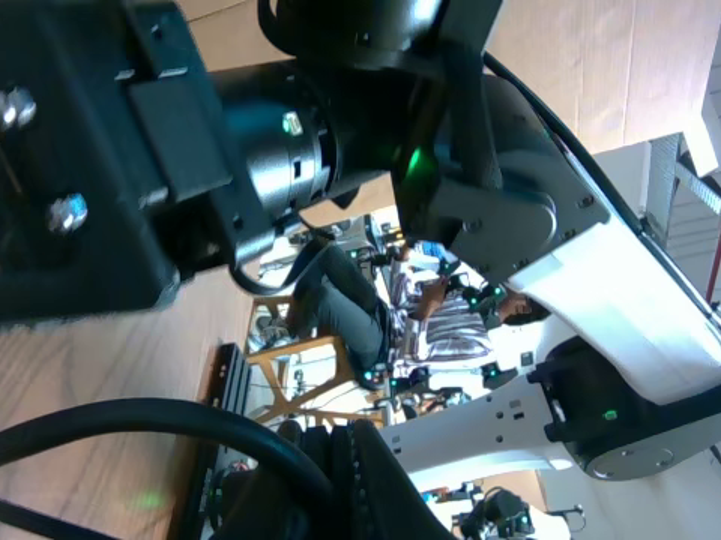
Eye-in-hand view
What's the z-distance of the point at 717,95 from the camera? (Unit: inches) 126.7 inches
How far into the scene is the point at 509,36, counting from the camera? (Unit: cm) 75.0 centimetres
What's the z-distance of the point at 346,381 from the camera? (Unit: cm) 204.8 centimetres
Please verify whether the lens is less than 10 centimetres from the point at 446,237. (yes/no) No
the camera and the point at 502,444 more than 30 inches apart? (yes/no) No
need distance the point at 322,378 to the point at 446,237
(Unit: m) 2.026 metres
